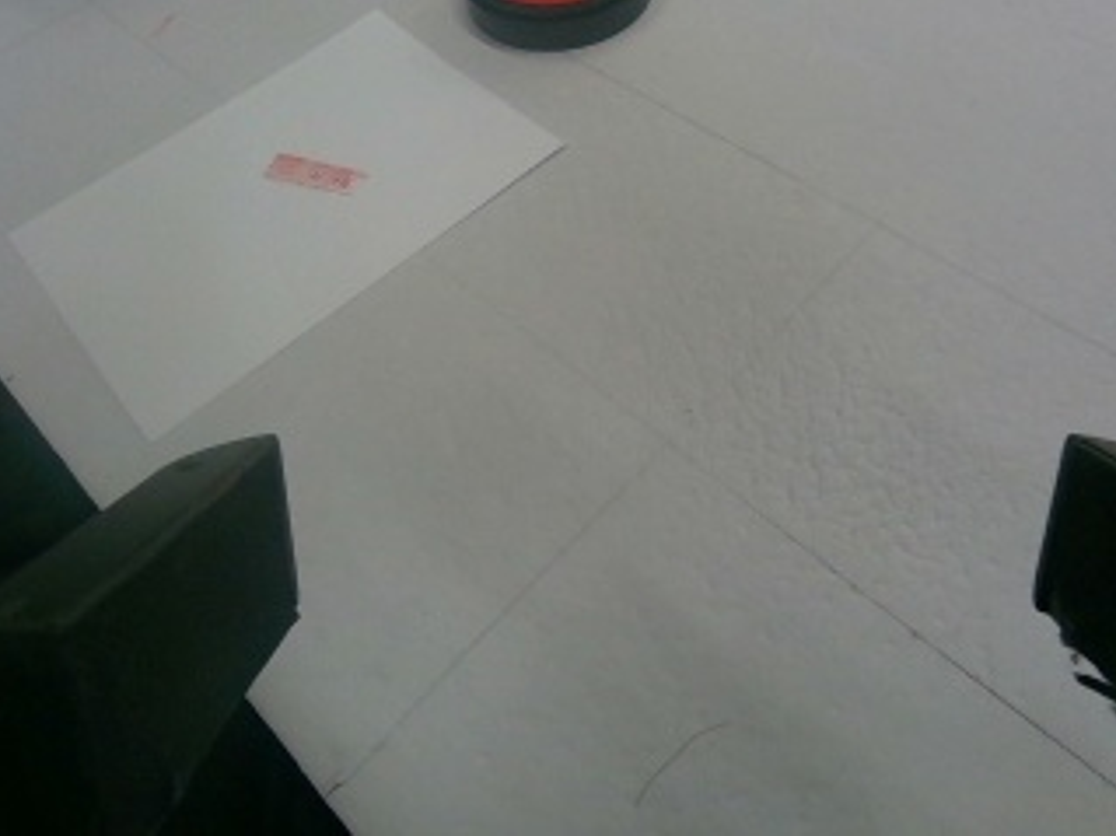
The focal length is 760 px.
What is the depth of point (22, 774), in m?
0.06
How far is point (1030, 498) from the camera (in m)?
0.17
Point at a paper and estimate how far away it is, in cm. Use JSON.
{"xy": [194, 260], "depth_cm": 23.0}
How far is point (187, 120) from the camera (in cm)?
26.1
